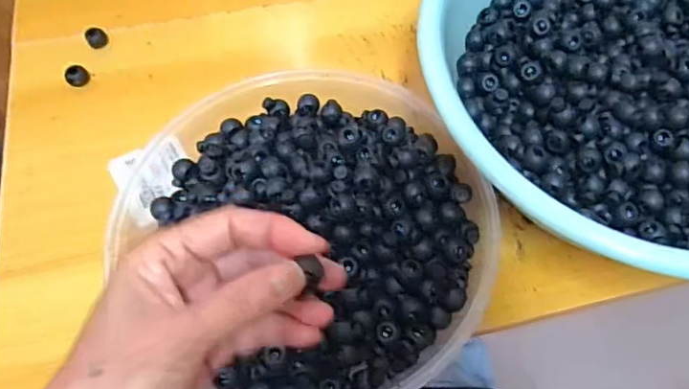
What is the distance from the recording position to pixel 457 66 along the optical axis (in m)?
0.402

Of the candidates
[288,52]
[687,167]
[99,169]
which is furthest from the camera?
[288,52]

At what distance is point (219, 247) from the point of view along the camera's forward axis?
0.261 meters

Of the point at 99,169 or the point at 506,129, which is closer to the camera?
the point at 506,129

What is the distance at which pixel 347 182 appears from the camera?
0.362 metres

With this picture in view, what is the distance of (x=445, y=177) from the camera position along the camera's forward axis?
1.217 ft

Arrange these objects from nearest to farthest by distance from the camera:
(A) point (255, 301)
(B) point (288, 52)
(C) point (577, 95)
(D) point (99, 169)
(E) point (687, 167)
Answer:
(A) point (255, 301), (E) point (687, 167), (C) point (577, 95), (D) point (99, 169), (B) point (288, 52)

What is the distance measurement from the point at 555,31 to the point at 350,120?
0.514ft

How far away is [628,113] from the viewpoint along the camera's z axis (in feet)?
1.139

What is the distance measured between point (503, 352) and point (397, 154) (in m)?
0.576

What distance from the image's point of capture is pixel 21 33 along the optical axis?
48.6 cm

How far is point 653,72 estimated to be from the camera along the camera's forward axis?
1.199 feet

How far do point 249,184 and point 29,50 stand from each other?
0.233m

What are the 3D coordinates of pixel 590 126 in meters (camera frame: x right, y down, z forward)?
(0.155, -0.042, 0.352)

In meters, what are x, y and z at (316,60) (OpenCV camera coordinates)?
(-0.021, -0.106, 0.466)

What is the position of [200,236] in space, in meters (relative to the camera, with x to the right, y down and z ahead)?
(-0.060, 0.017, 0.257)

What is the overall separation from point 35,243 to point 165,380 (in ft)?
0.702

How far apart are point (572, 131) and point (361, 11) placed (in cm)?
21.6

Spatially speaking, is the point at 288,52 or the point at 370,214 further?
the point at 288,52

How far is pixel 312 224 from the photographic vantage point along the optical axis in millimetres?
357

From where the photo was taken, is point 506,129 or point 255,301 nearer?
point 255,301

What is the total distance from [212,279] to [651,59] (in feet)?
1.024

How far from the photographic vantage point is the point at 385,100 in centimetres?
41.3
